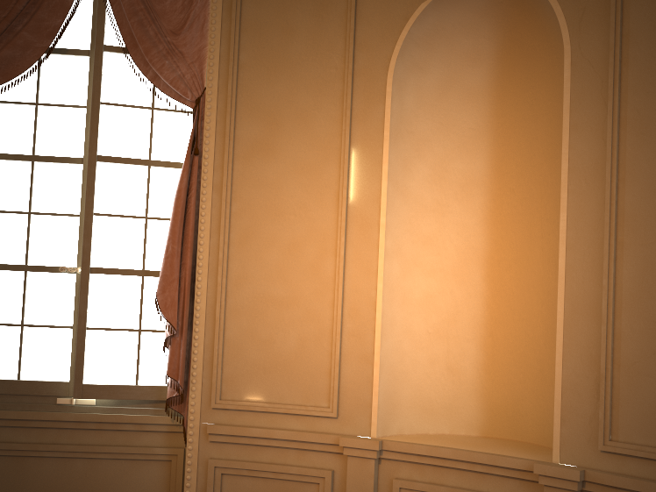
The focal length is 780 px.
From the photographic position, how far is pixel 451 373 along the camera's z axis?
4015mm

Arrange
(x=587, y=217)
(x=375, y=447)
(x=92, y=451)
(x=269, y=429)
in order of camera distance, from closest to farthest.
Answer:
(x=587, y=217) < (x=375, y=447) < (x=269, y=429) < (x=92, y=451)

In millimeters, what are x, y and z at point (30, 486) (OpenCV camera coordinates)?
(-1644, 1331, 4353)

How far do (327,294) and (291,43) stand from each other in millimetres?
1353

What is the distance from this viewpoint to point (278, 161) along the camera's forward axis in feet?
13.6

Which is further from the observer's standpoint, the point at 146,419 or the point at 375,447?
the point at 146,419

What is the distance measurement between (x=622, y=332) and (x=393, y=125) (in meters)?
1.56

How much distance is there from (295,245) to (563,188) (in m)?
1.42

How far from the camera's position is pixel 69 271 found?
441 cm

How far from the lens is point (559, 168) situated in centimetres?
375

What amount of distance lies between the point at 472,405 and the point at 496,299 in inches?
22.4

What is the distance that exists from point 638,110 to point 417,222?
1.29 metres

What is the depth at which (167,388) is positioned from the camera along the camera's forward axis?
4231 mm

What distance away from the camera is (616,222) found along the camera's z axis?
124 inches

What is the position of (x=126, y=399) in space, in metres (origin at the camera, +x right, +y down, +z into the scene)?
(-1.10, 0.85, 4.32)

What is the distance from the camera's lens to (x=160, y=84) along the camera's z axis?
4378 millimetres

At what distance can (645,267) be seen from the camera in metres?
3.04

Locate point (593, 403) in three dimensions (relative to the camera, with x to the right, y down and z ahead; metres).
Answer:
(1.10, 0.65, 3.14)

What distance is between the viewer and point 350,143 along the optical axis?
4.02 meters

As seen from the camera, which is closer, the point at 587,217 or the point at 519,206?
the point at 587,217

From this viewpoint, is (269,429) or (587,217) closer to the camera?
(587,217)

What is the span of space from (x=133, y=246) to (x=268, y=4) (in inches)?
59.7

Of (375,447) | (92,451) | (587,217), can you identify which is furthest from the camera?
(92,451)
